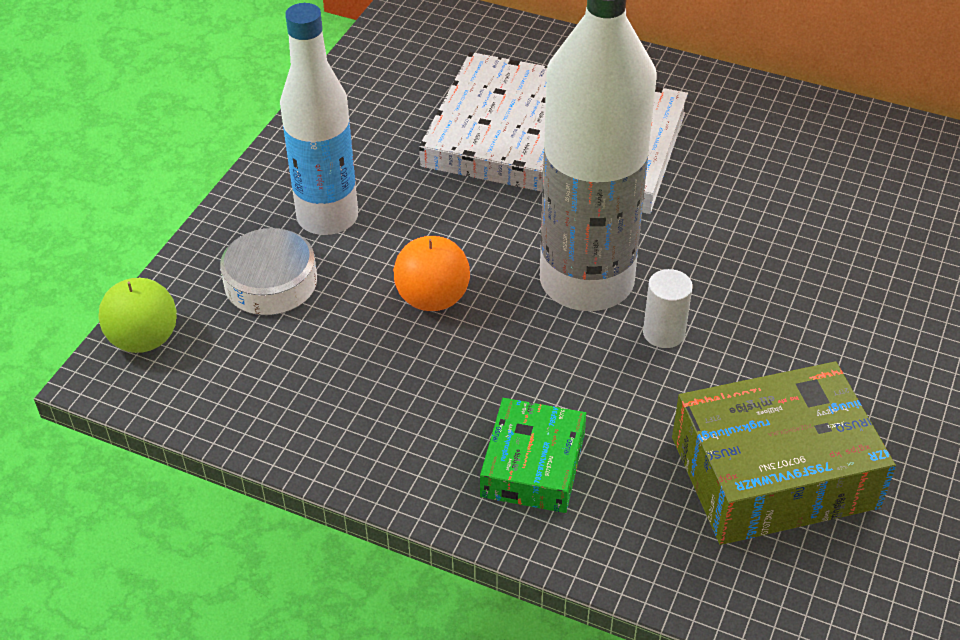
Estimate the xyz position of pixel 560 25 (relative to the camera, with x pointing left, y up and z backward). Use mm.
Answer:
(-90, 329, -1542)

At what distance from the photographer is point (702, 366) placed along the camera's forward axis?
3.937 ft

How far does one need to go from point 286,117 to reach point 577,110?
28.6cm

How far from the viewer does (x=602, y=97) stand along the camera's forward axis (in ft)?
3.517

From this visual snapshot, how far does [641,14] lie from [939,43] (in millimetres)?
319

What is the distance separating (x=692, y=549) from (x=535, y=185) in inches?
17.00

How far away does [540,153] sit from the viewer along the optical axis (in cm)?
135.3

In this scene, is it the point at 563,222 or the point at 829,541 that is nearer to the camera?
the point at 829,541

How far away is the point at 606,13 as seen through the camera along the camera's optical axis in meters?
1.045

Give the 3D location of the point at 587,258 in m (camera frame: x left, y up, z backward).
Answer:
(-0.093, 0.053, -1.197)

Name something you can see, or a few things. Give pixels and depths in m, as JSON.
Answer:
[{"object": "bottle", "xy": [317, 130], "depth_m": 1.222}]

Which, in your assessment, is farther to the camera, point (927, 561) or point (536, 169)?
point (536, 169)

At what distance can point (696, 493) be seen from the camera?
1.109 metres

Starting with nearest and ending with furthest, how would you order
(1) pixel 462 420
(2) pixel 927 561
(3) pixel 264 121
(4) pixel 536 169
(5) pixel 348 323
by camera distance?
1. (2) pixel 927 561
2. (1) pixel 462 420
3. (5) pixel 348 323
4. (4) pixel 536 169
5. (3) pixel 264 121

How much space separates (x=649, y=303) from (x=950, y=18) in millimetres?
469

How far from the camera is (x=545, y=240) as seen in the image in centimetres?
121.9

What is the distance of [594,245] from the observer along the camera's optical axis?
46.65 inches

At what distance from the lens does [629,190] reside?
1150 mm
